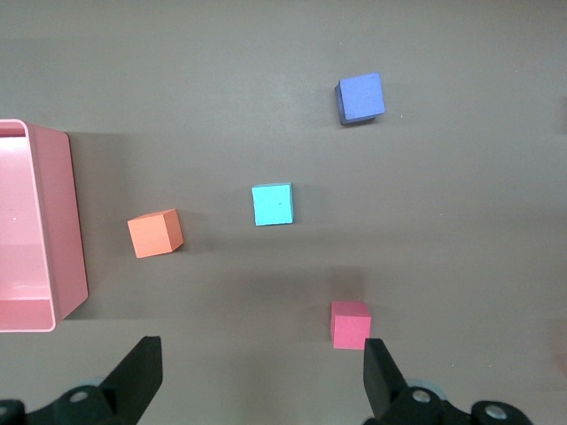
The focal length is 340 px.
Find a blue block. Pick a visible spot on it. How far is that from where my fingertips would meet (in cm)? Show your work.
Where the fingertips would meet: at (264, 346), depth ≈ 16.4 cm
Blue block: at (359, 93), depth ≈ 49.9 cm
Ahead = object depth − fingertip depth = 49.9 − 16.4 = 33.5 cm
Right of the fingertips ≈ 11.7 cm
Down from the fingertips ≈ -24.1 cm
Straight-line distance = √(ahead² + right² + down²) = √(33.5² + 11.7² + (-24.1)²) = 42.9 cm
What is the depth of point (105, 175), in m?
0.59
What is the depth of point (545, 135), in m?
0.56
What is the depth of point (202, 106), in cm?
56.6
